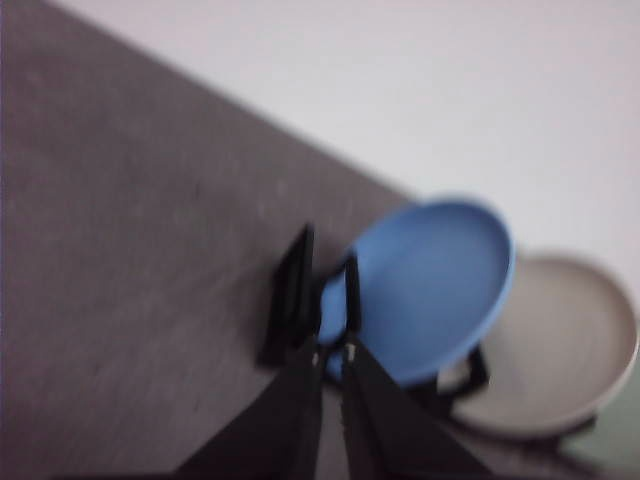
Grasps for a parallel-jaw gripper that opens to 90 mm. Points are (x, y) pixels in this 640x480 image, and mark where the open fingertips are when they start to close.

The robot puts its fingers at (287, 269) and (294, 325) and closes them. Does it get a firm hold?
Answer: No

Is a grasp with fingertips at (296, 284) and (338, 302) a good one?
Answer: No

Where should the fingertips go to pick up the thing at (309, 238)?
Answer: [[268, 279], [313, 298]]

